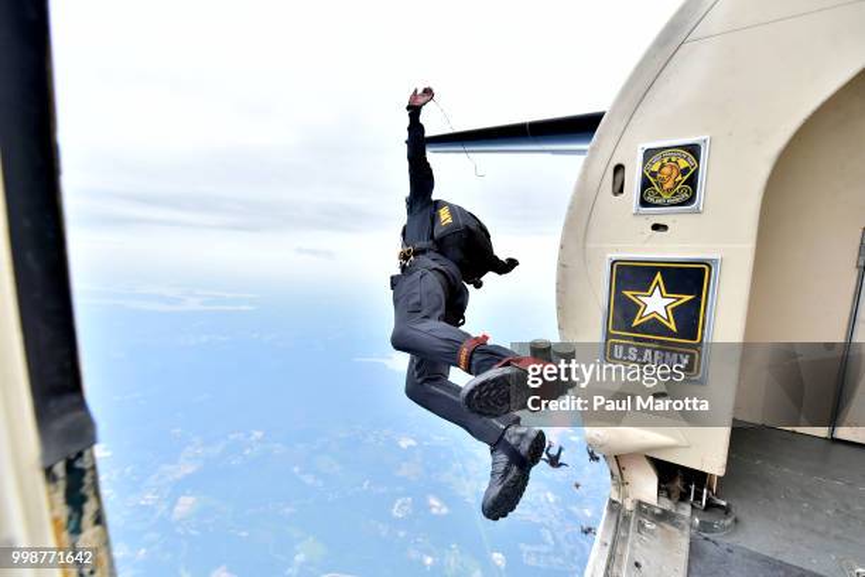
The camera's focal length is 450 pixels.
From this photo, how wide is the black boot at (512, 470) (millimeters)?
120 millimeters.
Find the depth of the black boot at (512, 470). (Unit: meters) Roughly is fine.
1.38 meters.
